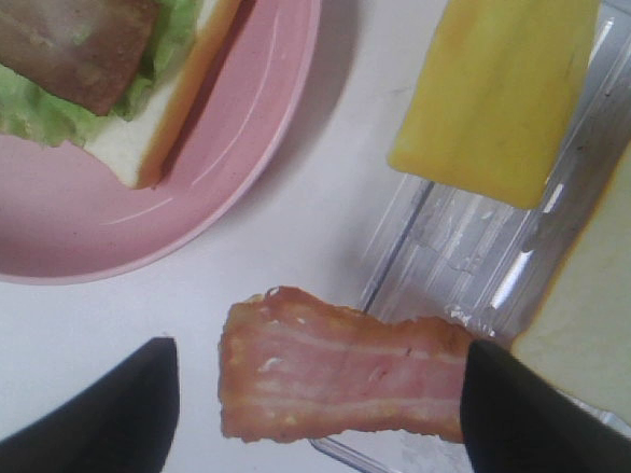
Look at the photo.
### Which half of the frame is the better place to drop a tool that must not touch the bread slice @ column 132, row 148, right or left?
Right

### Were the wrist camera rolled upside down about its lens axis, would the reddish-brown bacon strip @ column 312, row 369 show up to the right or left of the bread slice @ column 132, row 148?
Left

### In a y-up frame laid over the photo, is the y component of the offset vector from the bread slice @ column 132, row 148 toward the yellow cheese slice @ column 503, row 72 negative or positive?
Positive

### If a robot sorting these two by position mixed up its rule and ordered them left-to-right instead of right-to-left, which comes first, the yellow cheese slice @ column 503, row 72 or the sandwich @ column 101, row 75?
The sandwich

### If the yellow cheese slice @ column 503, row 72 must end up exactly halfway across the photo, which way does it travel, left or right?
Left

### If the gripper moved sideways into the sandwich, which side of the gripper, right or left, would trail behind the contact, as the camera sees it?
Right

